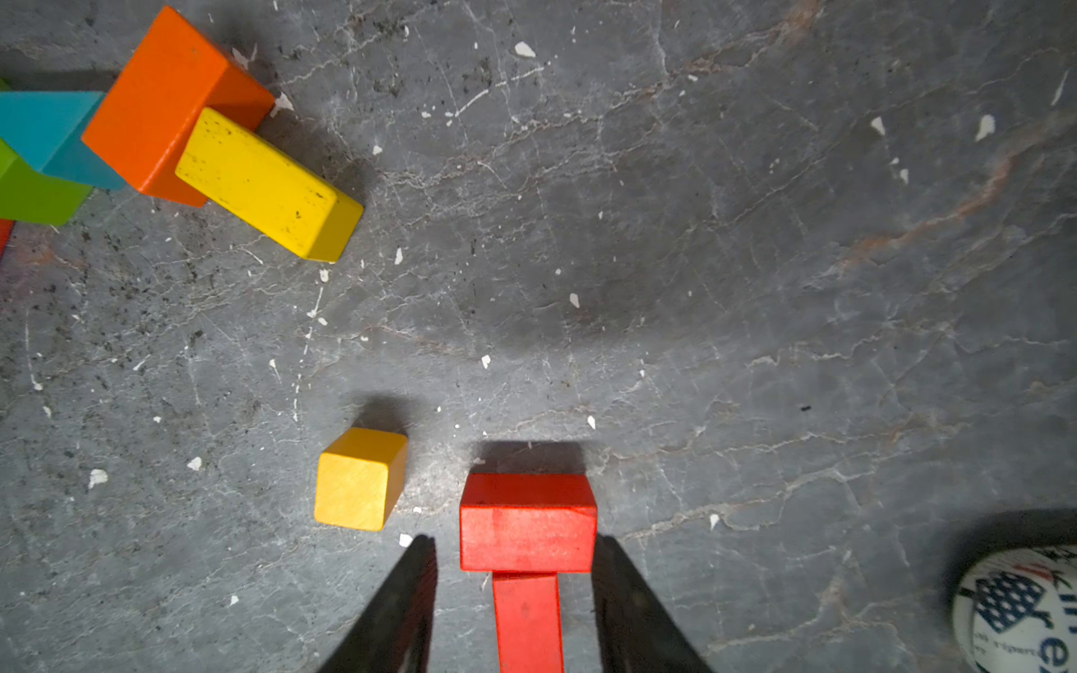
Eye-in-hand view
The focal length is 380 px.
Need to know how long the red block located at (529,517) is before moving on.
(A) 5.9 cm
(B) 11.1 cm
(A)
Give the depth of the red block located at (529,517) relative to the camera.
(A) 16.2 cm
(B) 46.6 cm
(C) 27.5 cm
(A)
